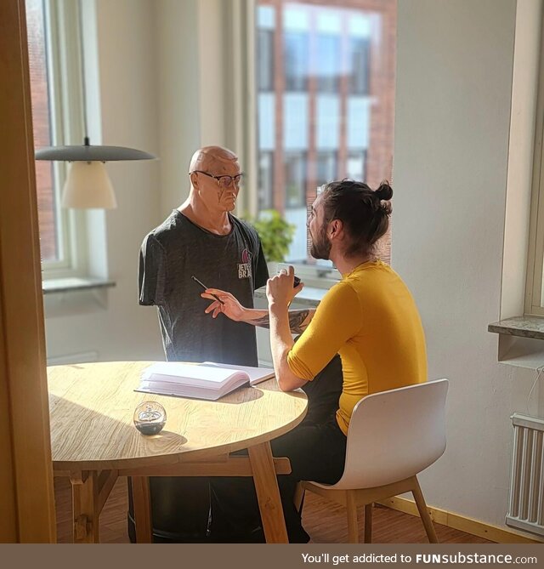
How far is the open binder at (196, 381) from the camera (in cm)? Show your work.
Edge pixels: (147, 366), (271, 378)
Actual span: about 34.5 cm
Span in pixels = sqrt((271 - 147)^2 + (378 - 366)^2) = 125 px
Focal length: about 740 px
Distance = focal length * actual span / span in pixels = 740 * 34.5 / 125 = 204.2 cm
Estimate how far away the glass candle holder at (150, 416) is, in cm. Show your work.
Edge pixels: (150, 401), (150, 436)
Actual span: about 8.2 cm
Span in pixels = 436 - 401 = 35 px
Distance = focal length * actual span / span in pixels = 740 * 8.2 / 35 = 173.4 cm
